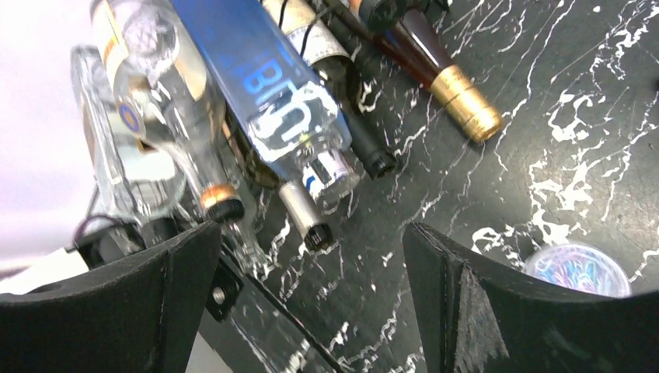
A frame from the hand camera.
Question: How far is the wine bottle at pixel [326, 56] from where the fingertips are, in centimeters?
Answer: around 22.0 centimeters

